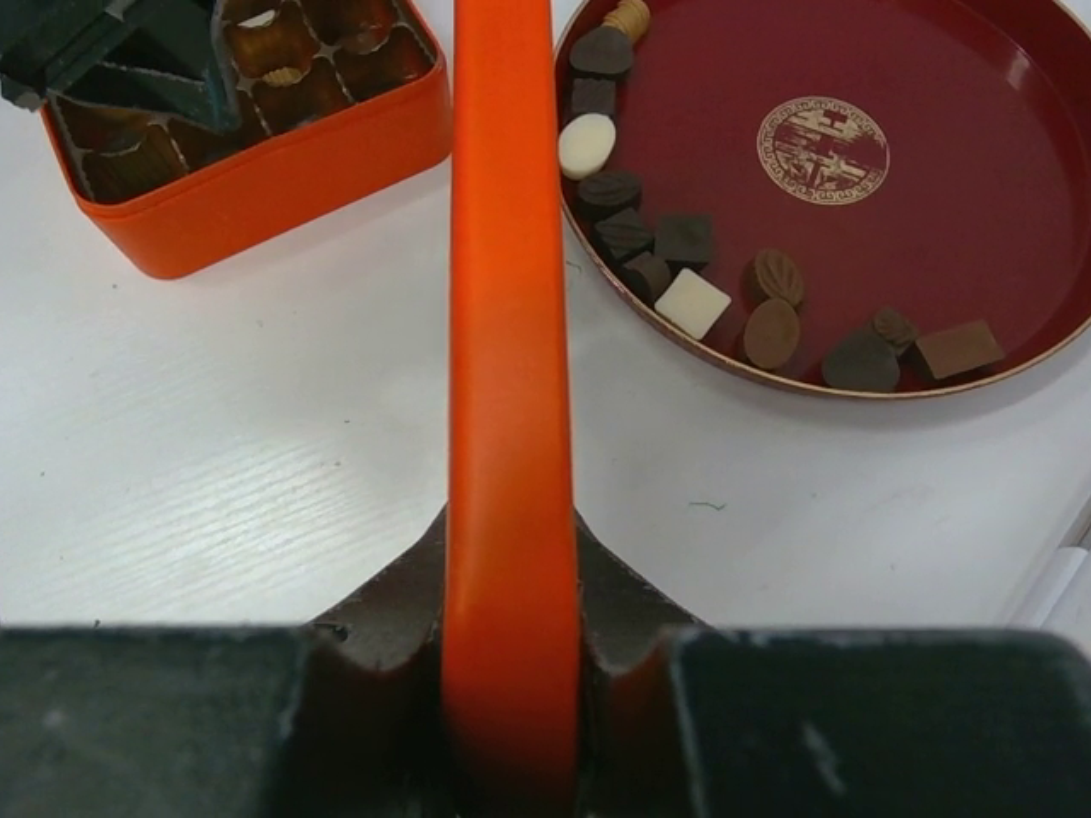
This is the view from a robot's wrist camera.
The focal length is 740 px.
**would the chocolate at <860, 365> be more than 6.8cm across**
No.

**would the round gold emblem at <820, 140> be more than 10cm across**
No.

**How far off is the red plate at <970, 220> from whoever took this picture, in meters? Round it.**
0.38m.

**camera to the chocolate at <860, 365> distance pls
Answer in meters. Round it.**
0.33m.

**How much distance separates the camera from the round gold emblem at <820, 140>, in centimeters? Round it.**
39cm.

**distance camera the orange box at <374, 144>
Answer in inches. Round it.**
14in.

